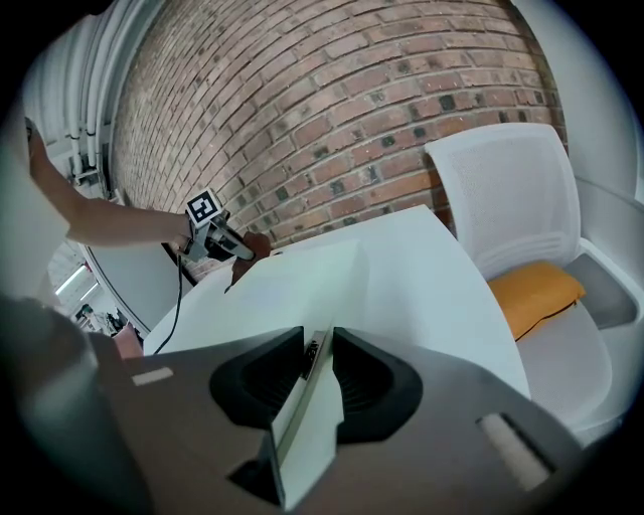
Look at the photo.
**Question:** Report the depth value at pixel <361, 201>. [inches] Roughly is fine. Number only.
**Answer:** 17

**Question:** depth from camera for pixel <208, 284>
[inches] Roughly is fine. Number only.
**Answer:** 27

**Question:** What distance separates pixel <346, 254> from the camera (inches)? Roughly is fine. Number only.
**Answer:** 7

**Question:** Where along the depth axis is pixel <266, 132>, counting from the camera (inches)? Roughly is fine. Number only.
**Answer:** 15

**Question:** Pixel <255, 145> nearer to the lens than pixel <386, 224>? (yes/no)
**Answer:** No.

**Question:** I want to know how far pixel <208, 284> is from pixel <361, 201>. [inches] Roughly is fine. Number only.
**Answer:** 32

